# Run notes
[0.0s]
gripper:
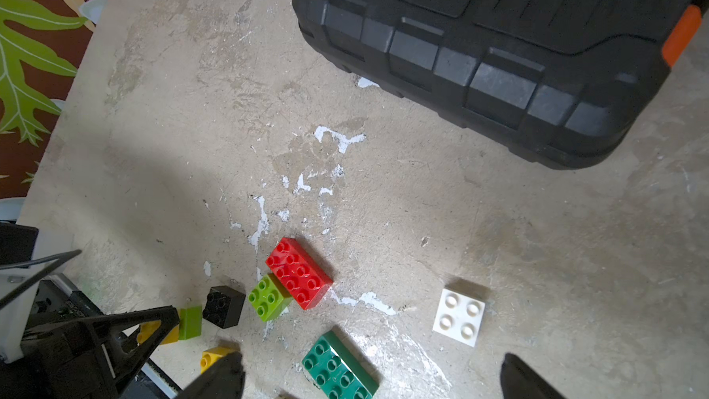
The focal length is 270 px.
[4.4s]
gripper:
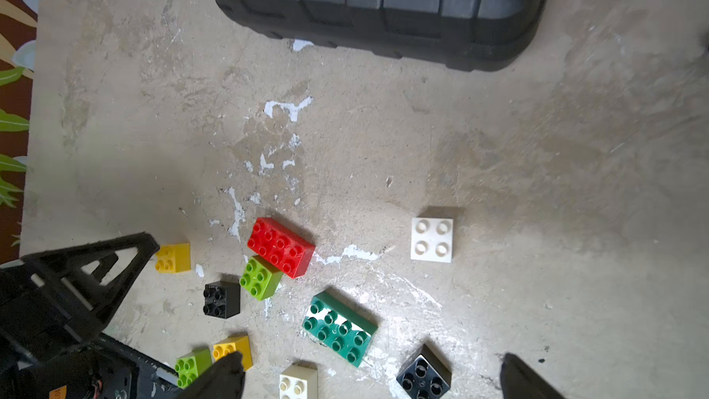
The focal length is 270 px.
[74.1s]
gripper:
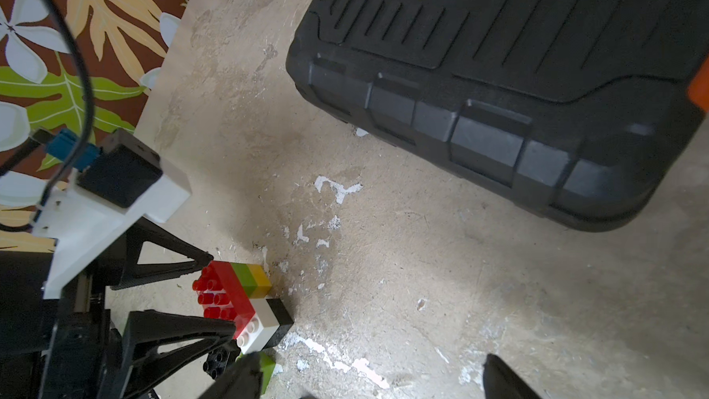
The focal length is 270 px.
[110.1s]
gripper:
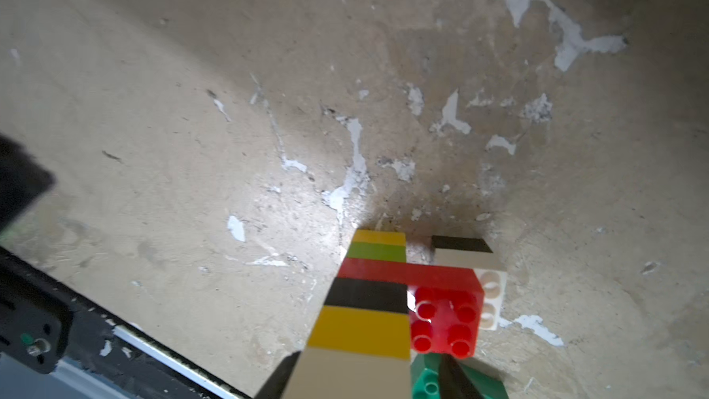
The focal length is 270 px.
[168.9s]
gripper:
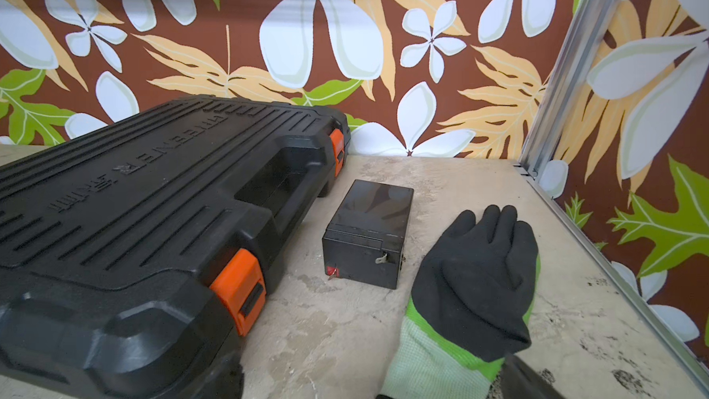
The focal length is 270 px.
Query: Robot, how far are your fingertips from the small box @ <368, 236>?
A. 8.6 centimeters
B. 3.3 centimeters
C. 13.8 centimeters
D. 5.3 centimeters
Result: C. 13.8 centimeters
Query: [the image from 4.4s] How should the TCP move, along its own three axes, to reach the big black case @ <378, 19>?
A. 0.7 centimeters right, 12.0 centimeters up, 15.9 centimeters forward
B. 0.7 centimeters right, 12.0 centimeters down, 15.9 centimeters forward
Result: A. 0.7 centimeters right, 12.0 centimeters up, 15.9 centimeters forward
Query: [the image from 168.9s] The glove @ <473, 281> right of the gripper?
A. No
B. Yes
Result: B. Yes
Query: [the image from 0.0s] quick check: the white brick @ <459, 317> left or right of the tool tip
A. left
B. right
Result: B. right
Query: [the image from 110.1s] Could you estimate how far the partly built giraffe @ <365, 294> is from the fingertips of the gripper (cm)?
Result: 2.5 centimeters.
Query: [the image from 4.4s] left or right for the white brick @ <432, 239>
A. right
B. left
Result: A. right
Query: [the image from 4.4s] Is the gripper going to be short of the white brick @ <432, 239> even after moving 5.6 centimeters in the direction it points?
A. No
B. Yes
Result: B. Yes
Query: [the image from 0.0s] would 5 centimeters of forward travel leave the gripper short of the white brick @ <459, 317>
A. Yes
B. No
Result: A. Yes
